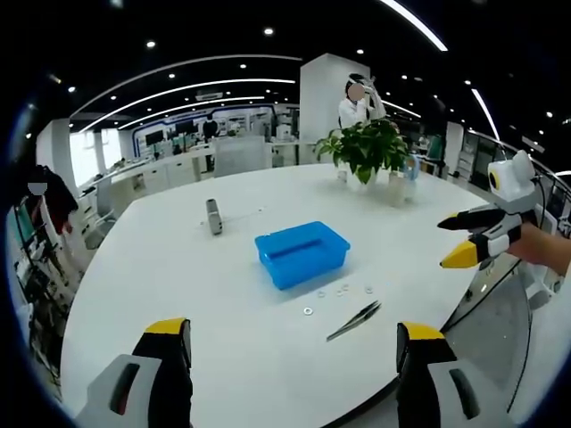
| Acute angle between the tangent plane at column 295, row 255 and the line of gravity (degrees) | 87 degrees |
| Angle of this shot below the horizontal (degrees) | 27 degrees |
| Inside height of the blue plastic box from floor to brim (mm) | 49 millimeters |
